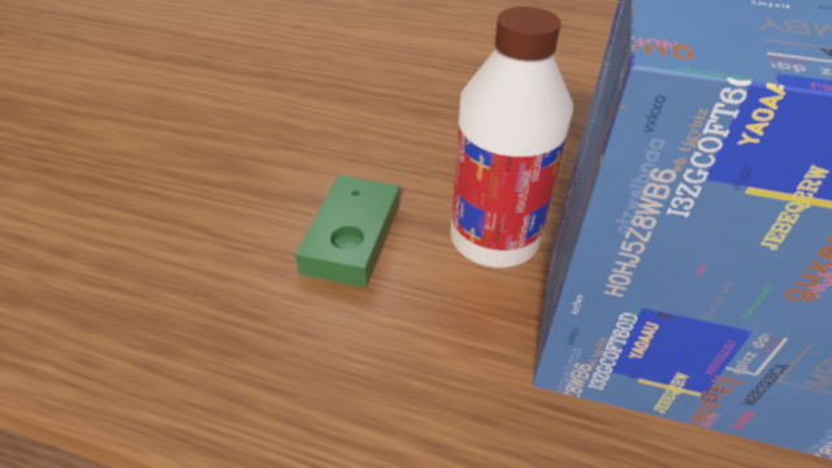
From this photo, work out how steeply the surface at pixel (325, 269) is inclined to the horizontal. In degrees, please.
about 90°
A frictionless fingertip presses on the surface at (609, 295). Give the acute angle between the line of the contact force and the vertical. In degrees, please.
about 90°
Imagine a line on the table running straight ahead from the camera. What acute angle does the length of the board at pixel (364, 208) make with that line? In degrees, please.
about 13°
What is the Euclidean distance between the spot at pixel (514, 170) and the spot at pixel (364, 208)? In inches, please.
about 4.2 inches
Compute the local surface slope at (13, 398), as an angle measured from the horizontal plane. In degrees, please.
about 0°
